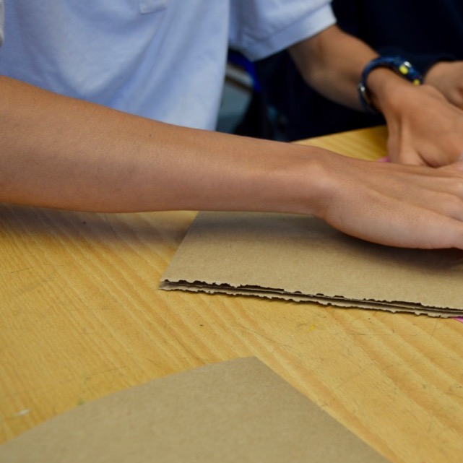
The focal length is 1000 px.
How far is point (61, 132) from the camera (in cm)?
54.0
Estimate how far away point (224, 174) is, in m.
0.570
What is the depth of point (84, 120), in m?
0.548
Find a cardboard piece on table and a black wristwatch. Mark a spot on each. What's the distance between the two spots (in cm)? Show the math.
Cardboard piece on table: at (370, 274), depth ≈ 56.7 cm
Black wristwatch: at (392, 66), depth ≈ 78.8 cm
Gap across the image ≈ 15.7 cm
Depth gap = 78.8 − 56.7 = 22.1 cm
Distance = √(gap across the image² + depth gap²) = √(15.7² + 22.1²) = 27.1 cm
